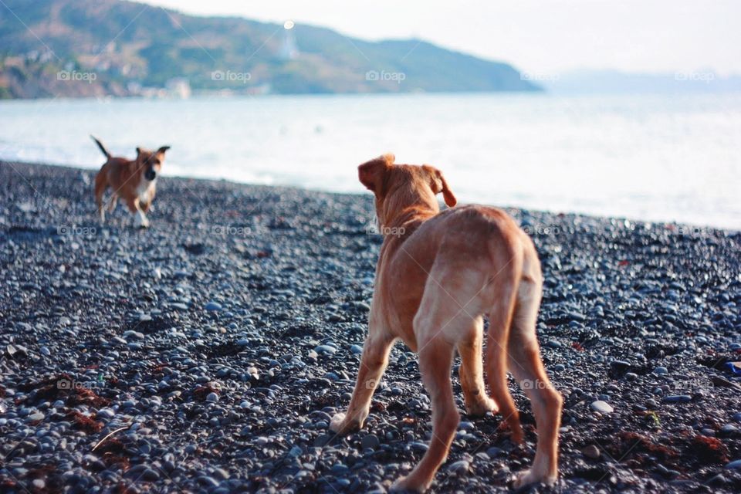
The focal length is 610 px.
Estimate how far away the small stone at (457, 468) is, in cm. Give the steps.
Edges: (448, 467), (469, 467)
Real size ≈ 14.6 cm
Size in pixels = 469 − 448 = 21 px
Depth = focal length × real size ÷ size in pixels = 610 × 14.6 ÷ 21 = 424.1 cm
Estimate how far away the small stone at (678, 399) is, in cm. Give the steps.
Edges: (662, 399), (691, 398)
Real size ≈ 25.5 cm
Size in pixels = √((691 − 662)² + (399 − 398)²) = 29 px
Depth = focal length × real size ÷ size in pixels = 610 × 25.5 ÷ 29 = 536.4 cm
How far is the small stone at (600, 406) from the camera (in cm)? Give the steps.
Edges: (591, 403), (613, 411)
Real size ≈ 19.8 cm
Size in pixels = √((613 − 591)² + (411 − 403)²) = 23 px
Depth = focal length × real size ÷ size in pixels = 610 × 19.8 ÷ 23 = 525.1 cm
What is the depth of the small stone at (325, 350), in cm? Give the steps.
Edges: (314, 348), (336, 351)
Real size ≈ 23.5 cm
Size in pixels = √((336 − 314)² + (351 − 348)²) = 22 px
Depth = focal length × real size ÷ size in pixels = 610 × 23.5 ÷ 22 = 651.6 cm
